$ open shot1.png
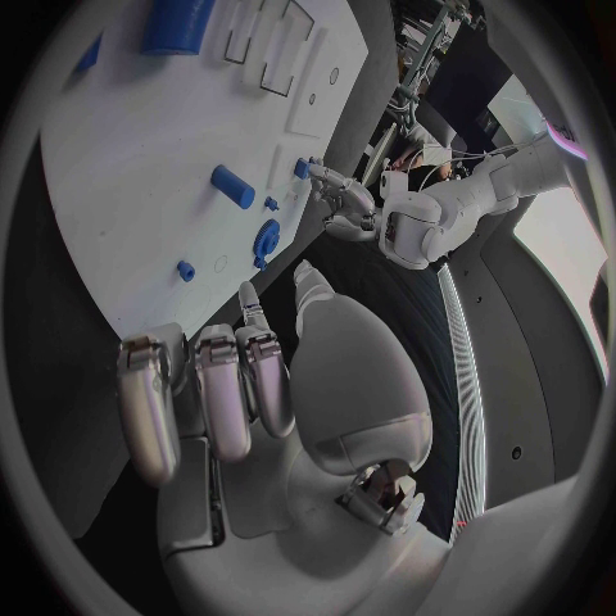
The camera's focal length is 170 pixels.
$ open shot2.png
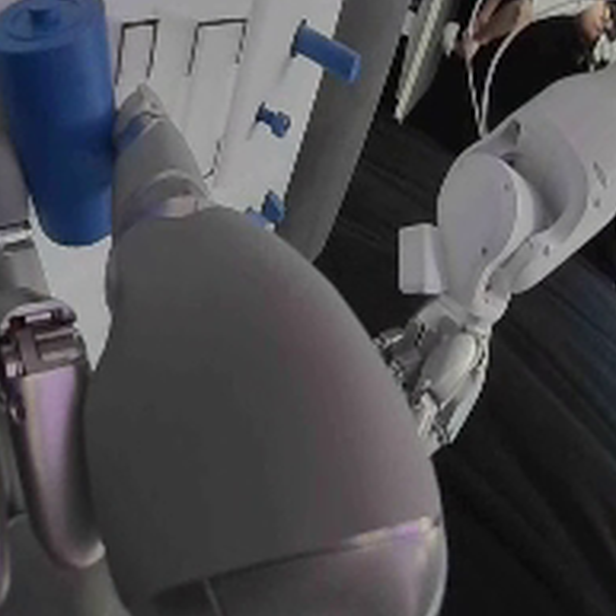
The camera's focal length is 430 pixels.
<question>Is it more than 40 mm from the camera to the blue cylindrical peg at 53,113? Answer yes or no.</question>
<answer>yes</answer>
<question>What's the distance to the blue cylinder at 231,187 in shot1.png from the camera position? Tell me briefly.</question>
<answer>Roughly 114 mm.</answer>
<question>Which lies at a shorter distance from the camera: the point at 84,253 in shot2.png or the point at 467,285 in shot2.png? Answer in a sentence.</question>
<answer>The point at 84,253 in shot2.png is the nearer one.</answer>
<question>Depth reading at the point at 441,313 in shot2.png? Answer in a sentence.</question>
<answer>I'd say 415 mm.</answer>
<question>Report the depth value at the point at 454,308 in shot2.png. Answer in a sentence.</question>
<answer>I'd say 393 mm.</answer>
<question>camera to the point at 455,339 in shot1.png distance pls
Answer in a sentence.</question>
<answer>Its depth is about 1541 mm.</answer>
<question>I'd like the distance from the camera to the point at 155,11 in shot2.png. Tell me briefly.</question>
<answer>142 mm, roughly.</answer>
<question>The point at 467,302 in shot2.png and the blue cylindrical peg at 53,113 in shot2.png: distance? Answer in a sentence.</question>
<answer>It comes to 345 mm.</answer>
